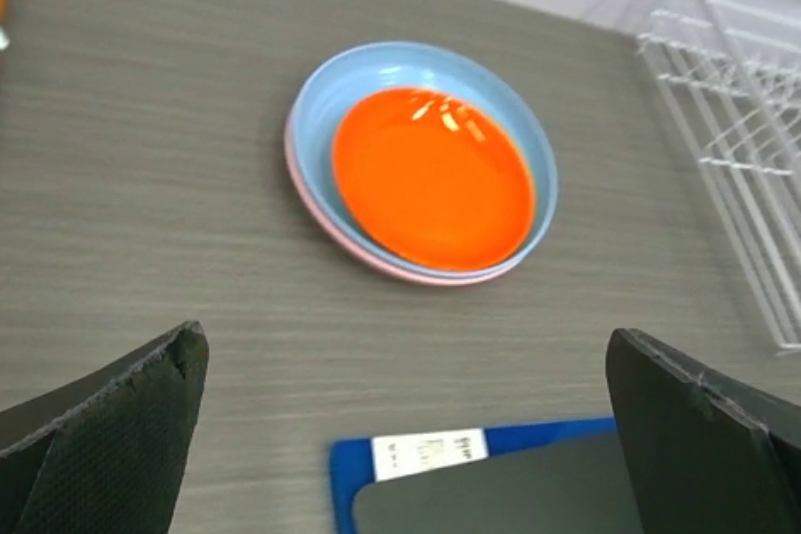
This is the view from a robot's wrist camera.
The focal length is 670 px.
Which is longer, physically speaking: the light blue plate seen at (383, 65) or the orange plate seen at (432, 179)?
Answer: light blue plate
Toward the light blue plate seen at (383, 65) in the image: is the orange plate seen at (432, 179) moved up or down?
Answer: up
